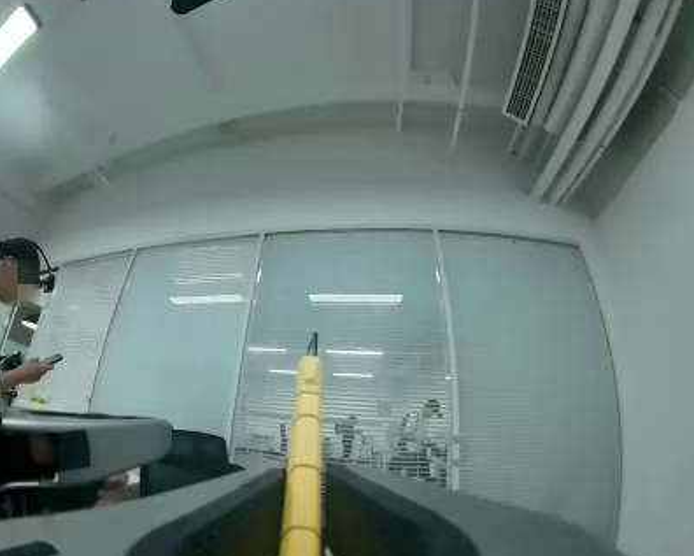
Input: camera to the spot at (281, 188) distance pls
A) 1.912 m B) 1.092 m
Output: A
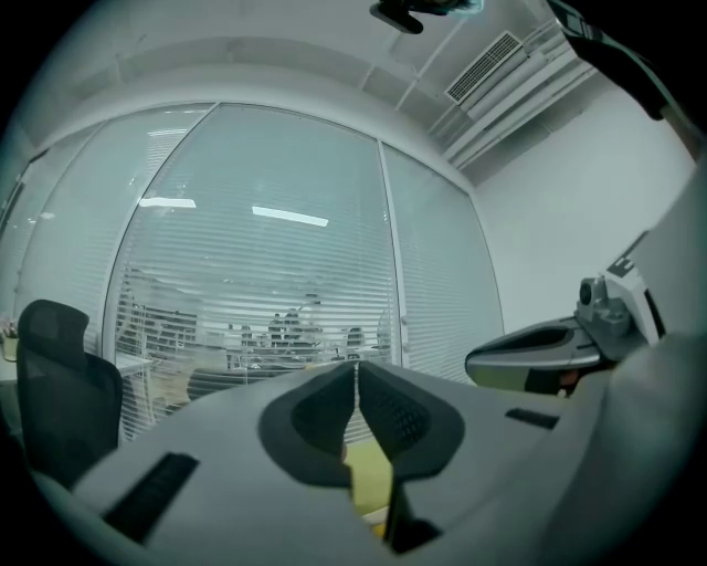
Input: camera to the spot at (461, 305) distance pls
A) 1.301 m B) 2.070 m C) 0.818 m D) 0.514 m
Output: C
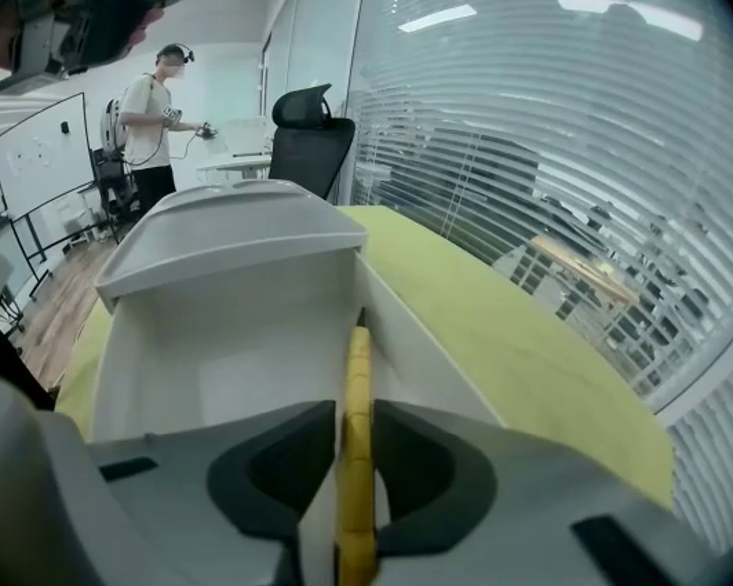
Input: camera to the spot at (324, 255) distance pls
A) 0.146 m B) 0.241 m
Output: A
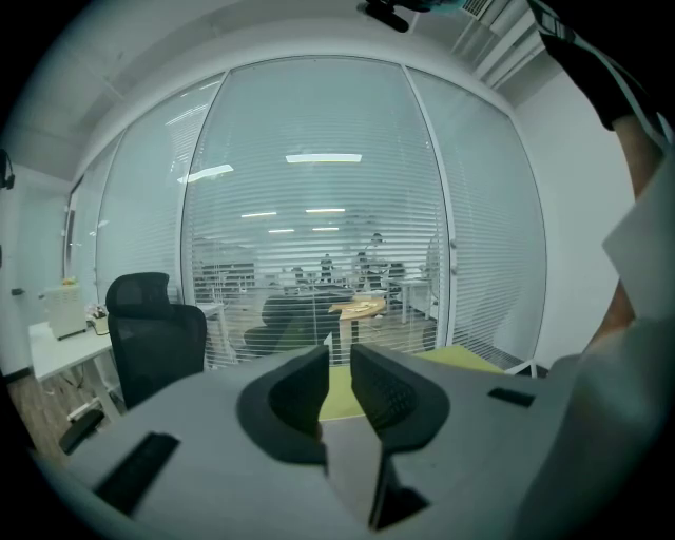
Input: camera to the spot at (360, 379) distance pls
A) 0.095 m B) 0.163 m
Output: A
